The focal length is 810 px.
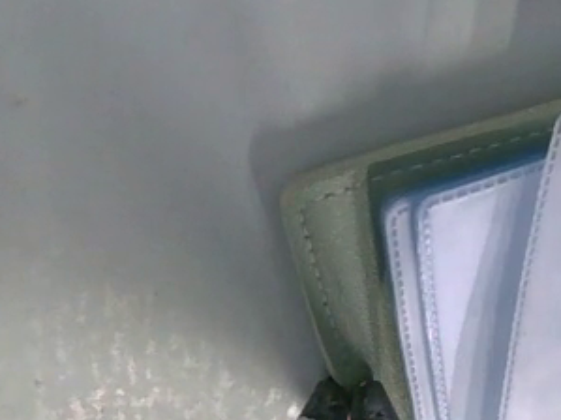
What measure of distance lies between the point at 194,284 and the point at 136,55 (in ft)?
0.124

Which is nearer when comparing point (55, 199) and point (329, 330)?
point (55, 199)

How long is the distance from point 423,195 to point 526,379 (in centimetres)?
4.9

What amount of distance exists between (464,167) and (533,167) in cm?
1.1

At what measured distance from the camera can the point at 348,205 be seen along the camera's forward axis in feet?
0.412

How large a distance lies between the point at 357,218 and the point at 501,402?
5.4cm

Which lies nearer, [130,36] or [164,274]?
[130,36]

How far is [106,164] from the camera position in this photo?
0.113m

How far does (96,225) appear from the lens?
0.386 ft

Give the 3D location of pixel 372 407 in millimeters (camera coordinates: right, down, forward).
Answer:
(14, 31, 122)

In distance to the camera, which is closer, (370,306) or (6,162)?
(6,162)

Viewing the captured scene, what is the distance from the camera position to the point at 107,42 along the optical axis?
0.104 metres

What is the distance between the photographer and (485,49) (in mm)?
118

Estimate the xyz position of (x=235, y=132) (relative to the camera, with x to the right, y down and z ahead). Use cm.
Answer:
(-0.6, -1.1, 11.5)

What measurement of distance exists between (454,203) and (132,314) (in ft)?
0.175

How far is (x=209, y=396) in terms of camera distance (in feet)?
0.464

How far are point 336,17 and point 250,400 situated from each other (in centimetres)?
7.0

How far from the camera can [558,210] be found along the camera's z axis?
0.422ft

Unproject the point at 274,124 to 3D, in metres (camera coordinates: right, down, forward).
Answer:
(0.000, -0.012, 0.116)

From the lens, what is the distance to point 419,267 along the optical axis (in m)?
0.132

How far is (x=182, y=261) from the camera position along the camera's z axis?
125 mm
